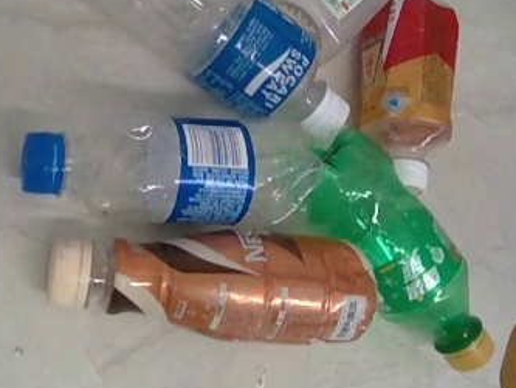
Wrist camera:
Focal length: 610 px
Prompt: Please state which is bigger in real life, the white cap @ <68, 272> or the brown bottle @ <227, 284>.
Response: The brown bottle.

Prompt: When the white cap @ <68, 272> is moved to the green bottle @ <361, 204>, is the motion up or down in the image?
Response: Up.

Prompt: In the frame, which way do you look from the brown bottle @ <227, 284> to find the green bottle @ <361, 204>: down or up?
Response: Up.

